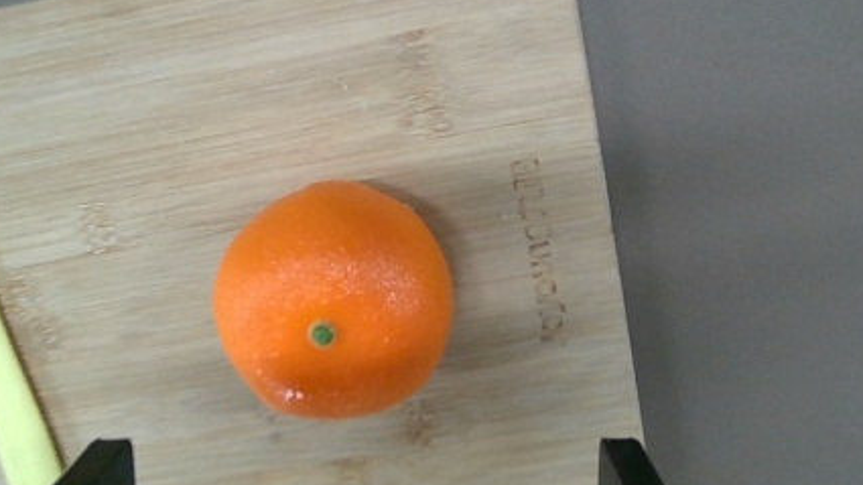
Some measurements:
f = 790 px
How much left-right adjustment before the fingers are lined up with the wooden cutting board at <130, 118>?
9.0 centimetres to the left.
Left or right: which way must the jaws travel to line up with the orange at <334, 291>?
Left.
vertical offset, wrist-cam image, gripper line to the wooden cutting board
6.6 centimetres up.
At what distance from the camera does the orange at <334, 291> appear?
22.7 centimetres.
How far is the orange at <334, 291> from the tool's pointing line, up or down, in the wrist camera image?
1.9 centimetres up.
